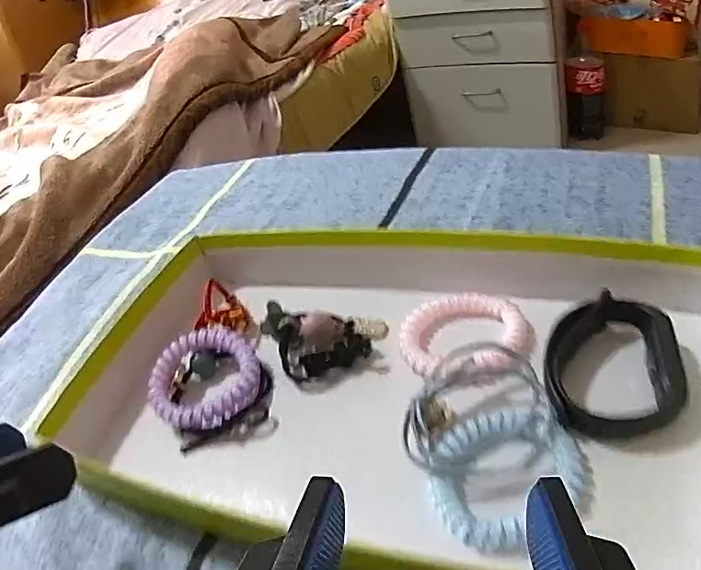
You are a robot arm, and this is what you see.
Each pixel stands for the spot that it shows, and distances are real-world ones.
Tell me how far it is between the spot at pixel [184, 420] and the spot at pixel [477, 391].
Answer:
12.4 centimeters
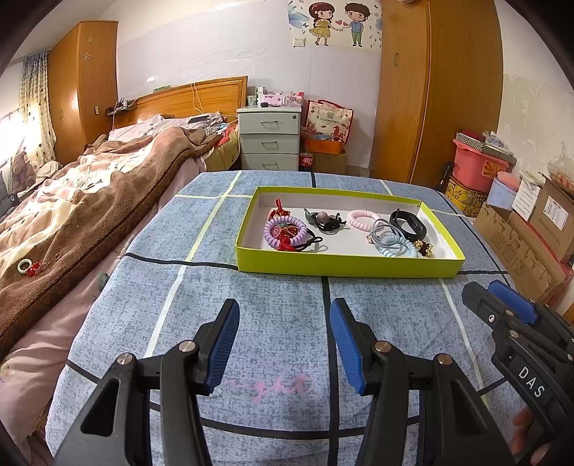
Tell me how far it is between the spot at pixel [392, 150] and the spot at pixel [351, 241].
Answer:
123.7 centimeters
